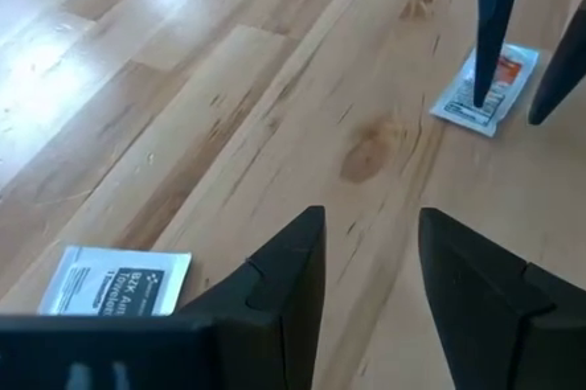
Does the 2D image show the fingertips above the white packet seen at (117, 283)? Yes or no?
Yes
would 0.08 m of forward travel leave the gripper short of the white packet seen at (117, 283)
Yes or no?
No
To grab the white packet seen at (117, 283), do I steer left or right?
left
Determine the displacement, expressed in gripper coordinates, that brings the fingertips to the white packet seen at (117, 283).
0.101 m to the left, 0.053 m down and 0.048 m forward
